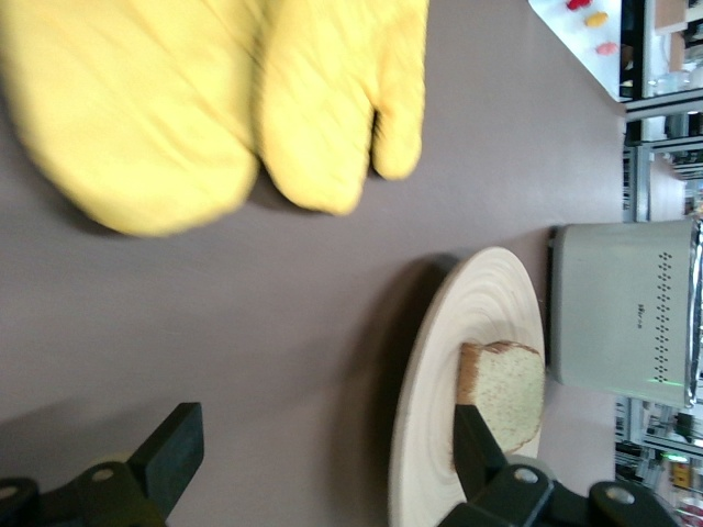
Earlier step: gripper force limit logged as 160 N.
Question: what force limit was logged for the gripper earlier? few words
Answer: 160 N

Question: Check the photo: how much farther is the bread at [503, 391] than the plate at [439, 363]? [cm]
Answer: Approximately 6.3cm.

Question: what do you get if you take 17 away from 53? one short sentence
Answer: 53 minus 17 is 36.

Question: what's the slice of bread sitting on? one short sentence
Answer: The bread is on a plate.

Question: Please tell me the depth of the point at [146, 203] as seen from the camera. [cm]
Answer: Approximately 16.3cm.

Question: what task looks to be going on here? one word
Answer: Toasting

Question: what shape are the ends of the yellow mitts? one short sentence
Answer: The ends of the mitts are rounded.

